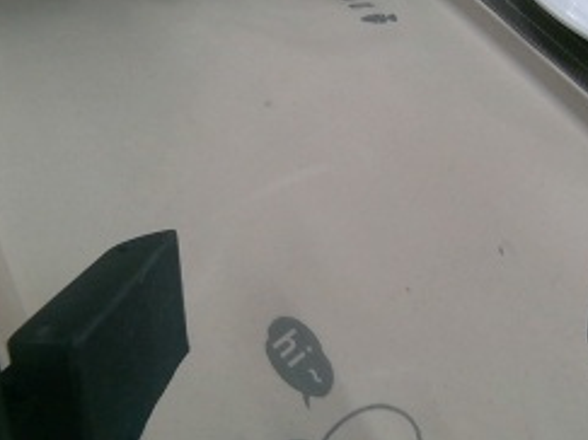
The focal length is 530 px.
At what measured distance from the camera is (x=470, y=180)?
228 mm

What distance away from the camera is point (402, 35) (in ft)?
0.913

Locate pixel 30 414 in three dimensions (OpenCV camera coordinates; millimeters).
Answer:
(-33, 24, 68)

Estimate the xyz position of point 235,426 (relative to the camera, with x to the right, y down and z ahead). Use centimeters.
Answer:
(-1.9, 6.8, 17.4)

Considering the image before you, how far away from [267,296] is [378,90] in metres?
0.120

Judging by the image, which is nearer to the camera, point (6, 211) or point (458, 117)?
point (6, 211)

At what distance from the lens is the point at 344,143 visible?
0.782 ft

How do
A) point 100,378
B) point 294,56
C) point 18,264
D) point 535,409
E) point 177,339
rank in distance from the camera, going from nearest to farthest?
point 100,378 → point 177,339 → point 535,409 → point 18,264 → point 294,56

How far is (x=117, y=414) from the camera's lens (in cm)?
7.5

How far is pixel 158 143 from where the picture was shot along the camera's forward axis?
23.7 centimetres

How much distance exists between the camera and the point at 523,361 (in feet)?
0.605

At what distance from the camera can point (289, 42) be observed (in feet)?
0.899

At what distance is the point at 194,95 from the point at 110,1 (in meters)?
0.084

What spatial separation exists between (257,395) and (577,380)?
115 millimetres

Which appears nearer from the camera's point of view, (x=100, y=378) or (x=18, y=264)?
(x=100, y=378)

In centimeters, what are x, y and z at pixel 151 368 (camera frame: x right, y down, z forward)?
(-2.3, 2.4, 8.6)

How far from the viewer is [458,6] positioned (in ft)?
0.943

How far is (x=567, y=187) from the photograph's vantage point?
0.225 m

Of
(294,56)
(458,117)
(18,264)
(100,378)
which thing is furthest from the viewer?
(294,56)

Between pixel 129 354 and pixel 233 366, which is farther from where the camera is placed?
pixel 233 366

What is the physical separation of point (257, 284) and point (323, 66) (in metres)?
0.123

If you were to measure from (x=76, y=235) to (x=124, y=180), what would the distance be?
30mm

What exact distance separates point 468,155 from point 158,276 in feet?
0.597
